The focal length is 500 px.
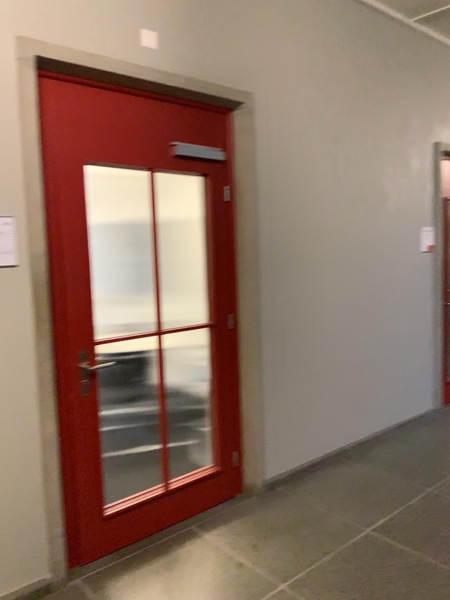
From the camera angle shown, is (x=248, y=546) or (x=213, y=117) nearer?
(x=248, y=546)

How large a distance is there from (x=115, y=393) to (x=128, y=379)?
15cm

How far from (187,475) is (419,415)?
259 centimetres

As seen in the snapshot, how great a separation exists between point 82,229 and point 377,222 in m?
2.52

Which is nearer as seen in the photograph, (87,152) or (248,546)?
(87,152)

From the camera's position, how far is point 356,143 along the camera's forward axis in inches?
148

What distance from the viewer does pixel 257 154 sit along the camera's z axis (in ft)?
10.1

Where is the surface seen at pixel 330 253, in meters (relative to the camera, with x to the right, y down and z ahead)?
(0.77, -0.29, 3.60)

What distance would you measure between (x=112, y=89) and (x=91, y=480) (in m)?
1.95

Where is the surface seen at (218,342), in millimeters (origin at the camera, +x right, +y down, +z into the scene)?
(-37, 295, 3014)

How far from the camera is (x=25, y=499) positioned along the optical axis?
2215 mm

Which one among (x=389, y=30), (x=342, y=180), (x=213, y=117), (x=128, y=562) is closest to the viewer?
(x=128, y=562)

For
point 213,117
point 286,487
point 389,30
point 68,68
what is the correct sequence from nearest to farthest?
point 68,68, point 213,117, point 286,487, point 389,30

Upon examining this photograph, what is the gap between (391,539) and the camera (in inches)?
103

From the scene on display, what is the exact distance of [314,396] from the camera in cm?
353

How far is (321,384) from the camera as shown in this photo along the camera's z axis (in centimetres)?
358

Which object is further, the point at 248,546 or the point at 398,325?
the point at 398,325

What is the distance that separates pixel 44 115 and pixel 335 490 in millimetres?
2721

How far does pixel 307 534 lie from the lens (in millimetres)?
2672

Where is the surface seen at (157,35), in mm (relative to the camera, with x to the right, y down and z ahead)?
(-346, -1333, 2570)

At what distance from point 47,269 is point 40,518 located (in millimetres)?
1132

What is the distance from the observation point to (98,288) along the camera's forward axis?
244 centimetres

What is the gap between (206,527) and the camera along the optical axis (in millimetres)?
2760
